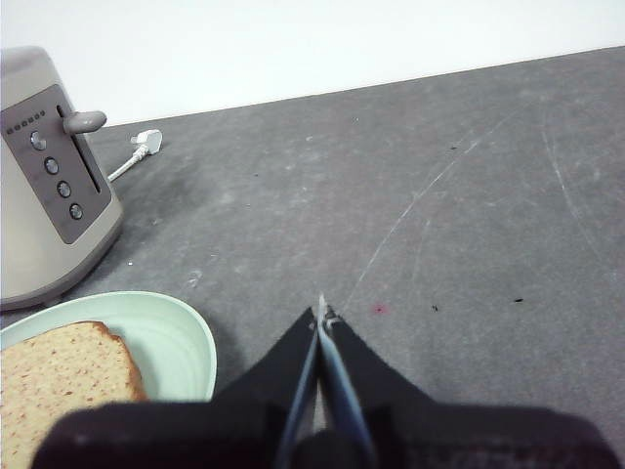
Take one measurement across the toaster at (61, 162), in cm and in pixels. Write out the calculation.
Physical span ≈ 17.8 cm
Edges: (61, 81), (61, 293)
Span in pixels = 293 - 81 = 212 px
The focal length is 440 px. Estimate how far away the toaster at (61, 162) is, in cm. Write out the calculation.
Distance = focal length × physical span / span in pixels = 440 × 17.8 / 212 = 36.9 cm
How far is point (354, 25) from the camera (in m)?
0.708
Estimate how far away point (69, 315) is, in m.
0.323
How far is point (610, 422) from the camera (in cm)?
21.3
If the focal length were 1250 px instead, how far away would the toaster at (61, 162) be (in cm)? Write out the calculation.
Distance = focal length × physical span / span in pixels = 1250 × 17.8 / 212 = 105.0 cm
